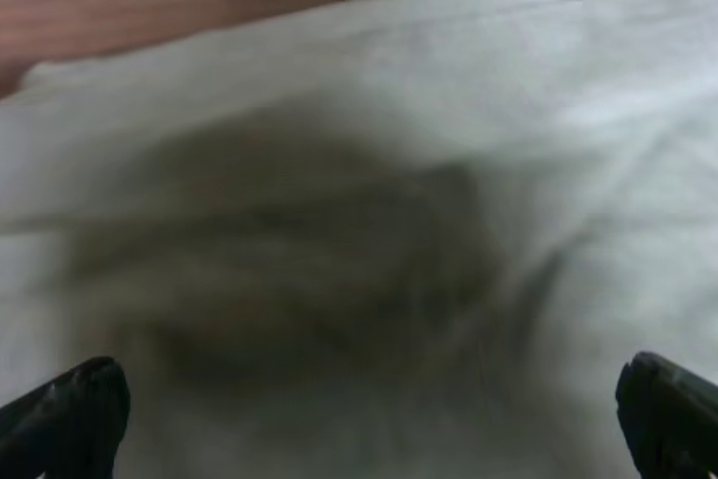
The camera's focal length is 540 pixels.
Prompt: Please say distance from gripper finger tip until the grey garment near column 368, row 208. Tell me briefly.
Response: The grey garment is 2.6 in away.

